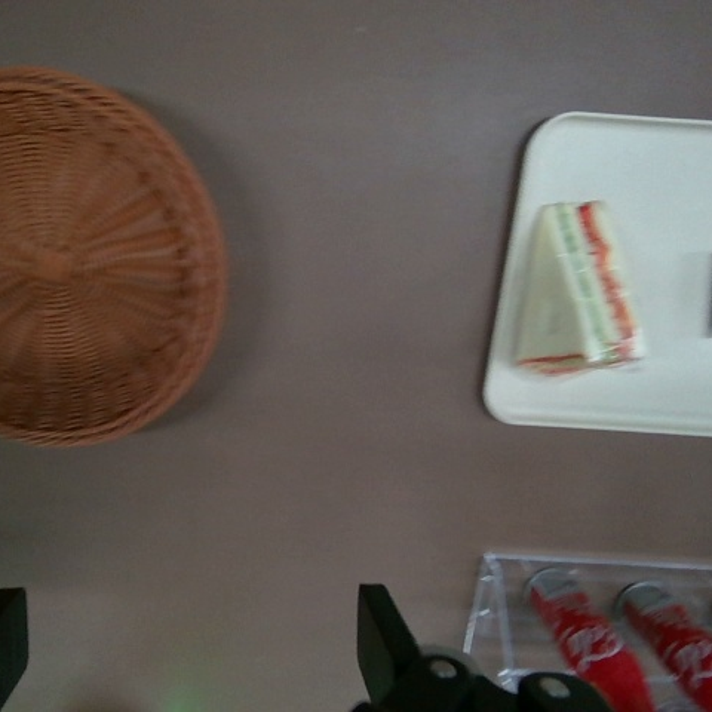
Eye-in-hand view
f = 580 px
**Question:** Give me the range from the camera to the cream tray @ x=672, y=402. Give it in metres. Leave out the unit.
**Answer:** 0.526

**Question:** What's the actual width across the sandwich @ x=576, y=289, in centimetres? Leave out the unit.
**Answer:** 8.1

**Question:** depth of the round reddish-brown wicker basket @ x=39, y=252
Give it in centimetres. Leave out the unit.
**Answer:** 49.4

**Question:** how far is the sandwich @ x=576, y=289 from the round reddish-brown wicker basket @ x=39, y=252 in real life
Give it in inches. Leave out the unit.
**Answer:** 17.3

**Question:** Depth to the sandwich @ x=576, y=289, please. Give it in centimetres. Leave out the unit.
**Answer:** 44.3

